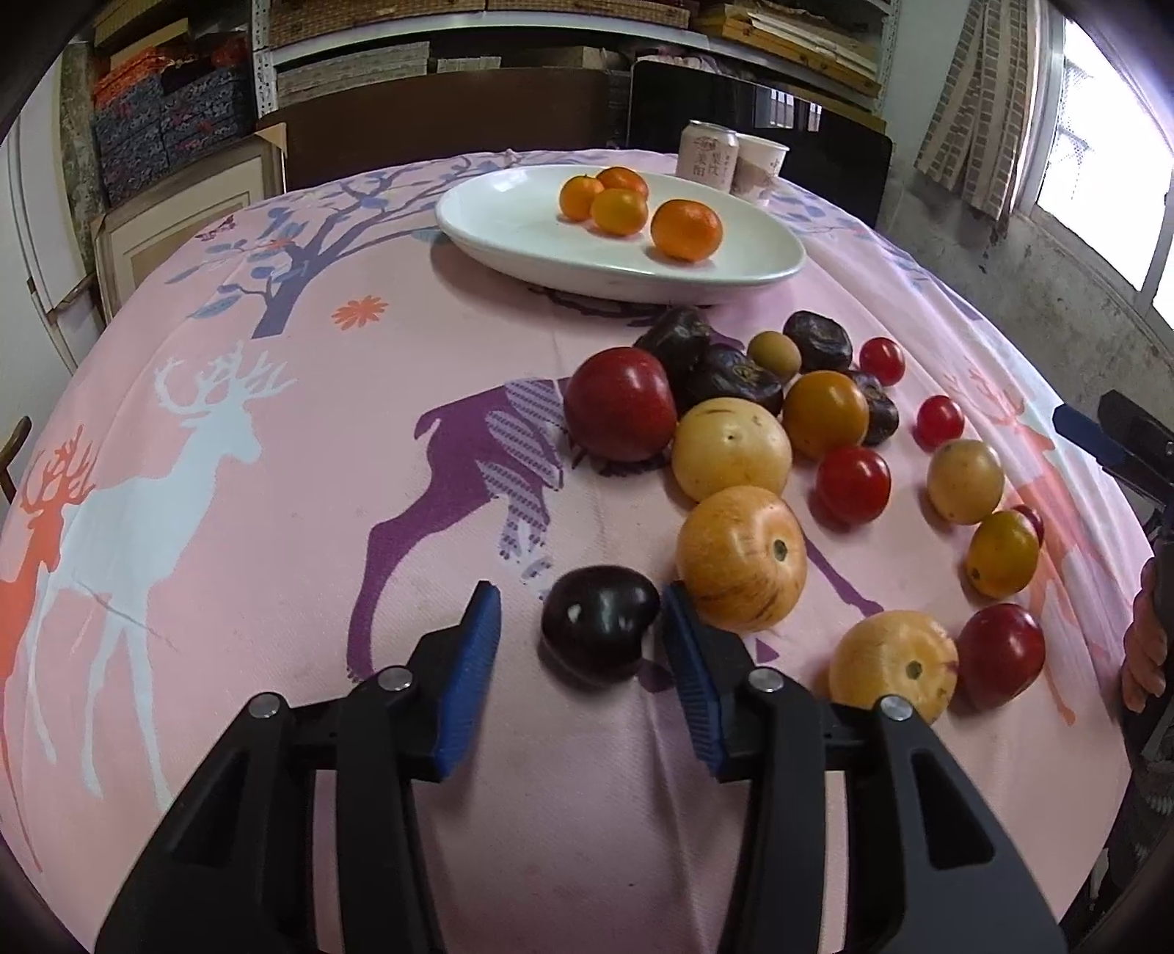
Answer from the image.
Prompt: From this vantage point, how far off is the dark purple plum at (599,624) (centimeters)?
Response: Maybe 10.8 centimeters.

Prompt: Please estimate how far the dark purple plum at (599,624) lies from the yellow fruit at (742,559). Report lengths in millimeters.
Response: The distance is about 40 millimeters.

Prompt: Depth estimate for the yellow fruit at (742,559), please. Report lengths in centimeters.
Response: I'd estimate 10.9 centimeters.

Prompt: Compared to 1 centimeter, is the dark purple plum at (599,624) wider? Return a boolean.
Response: True

